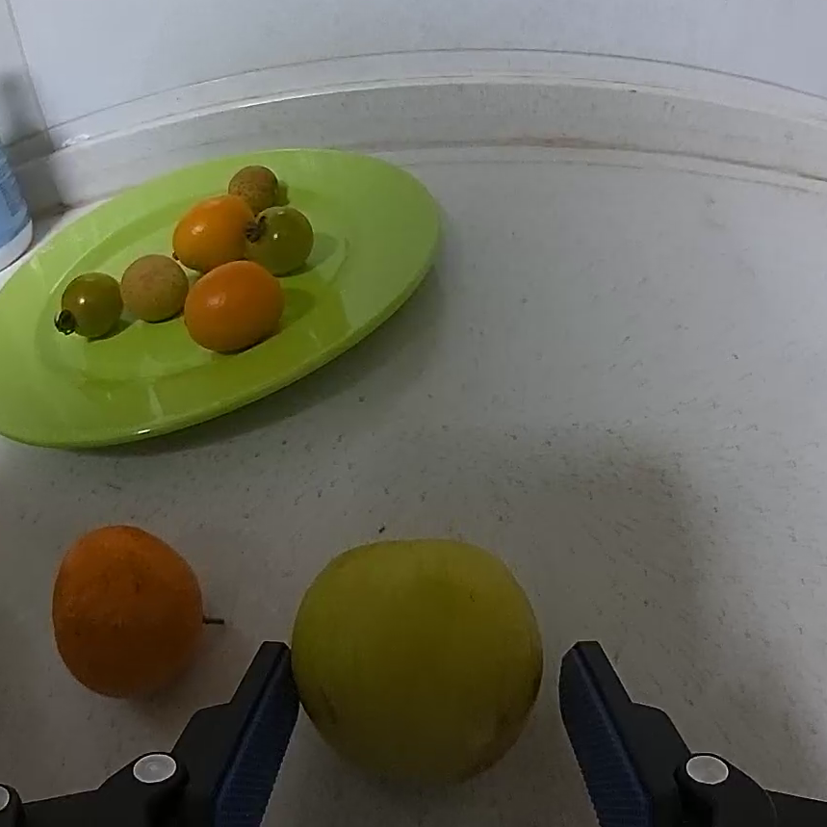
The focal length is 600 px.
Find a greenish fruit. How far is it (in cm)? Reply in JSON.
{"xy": [418, 650], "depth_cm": 9.6}
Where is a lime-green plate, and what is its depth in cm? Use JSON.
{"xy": [38, 385], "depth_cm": 19.4}
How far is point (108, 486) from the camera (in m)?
0.177
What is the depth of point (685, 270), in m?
0.236
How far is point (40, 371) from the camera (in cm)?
20.2
